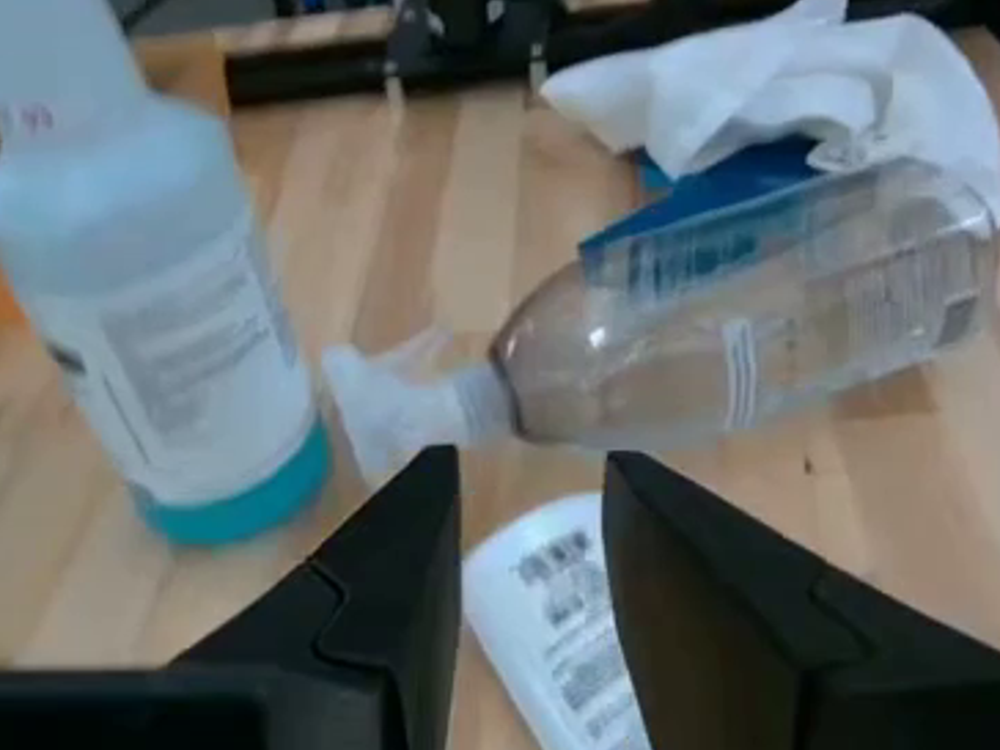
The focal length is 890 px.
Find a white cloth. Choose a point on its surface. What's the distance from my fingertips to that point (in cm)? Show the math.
Where the fingertips would meet: pixel (541, 494), depth ≈ 11.0 cm
White cloth: pixel (866, 83), depth ≈ 47.8 cm
Ahead = object depth - fingertip depth = 47.8 - 11.0 = 36.8 cm
Right of the fingertips ≈ 21.0 cm
Down from the fingertips ≈ -15.7 cm
Total distance = sqrt(ahead^2 + right^2 + down^2) = sqrt(36.8^2 + 21.0^2 + (-15.7)^2) = 45.2 cm
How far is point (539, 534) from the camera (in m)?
0.293
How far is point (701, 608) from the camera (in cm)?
7.3
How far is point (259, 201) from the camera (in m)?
0.579
